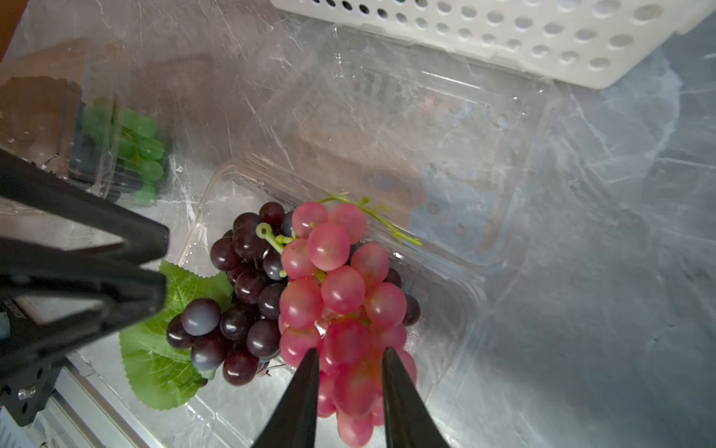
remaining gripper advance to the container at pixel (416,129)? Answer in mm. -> approximately 135 millimeters
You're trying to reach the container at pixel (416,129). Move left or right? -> right
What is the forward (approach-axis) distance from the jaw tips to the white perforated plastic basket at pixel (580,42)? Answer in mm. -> approximately 100 millimeters
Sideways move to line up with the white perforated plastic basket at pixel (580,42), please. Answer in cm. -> right by 12.4 centimeters
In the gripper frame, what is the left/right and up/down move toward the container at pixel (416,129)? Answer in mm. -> right by 48 millimeters, then up by 59 millimeters
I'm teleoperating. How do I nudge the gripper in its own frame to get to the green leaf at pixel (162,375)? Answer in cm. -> left by 10.7 centimeters, then down by 5.0 centimeters, then forward by 2.7 centimeters
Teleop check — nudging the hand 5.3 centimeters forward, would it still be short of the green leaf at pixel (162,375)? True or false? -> false
